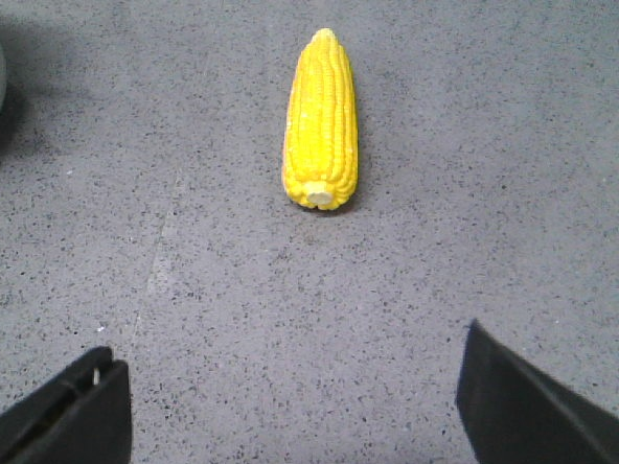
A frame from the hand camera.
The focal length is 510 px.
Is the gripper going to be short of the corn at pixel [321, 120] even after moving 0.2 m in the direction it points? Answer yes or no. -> Yes.
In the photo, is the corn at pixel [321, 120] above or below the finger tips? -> Above.
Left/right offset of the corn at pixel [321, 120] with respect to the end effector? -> Right: 0.9 in.
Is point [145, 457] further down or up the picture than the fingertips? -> Down.
